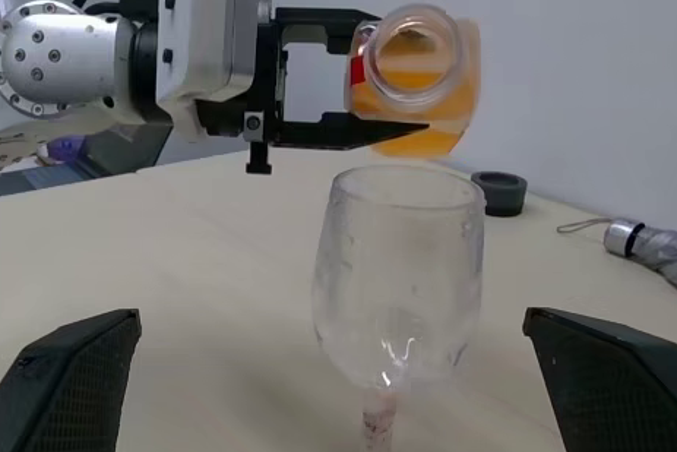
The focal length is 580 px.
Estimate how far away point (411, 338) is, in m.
0.23
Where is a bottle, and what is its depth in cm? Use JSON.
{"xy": [414, 66], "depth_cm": 24.8}
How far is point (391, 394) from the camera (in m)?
0.26
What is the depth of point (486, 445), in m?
0.34
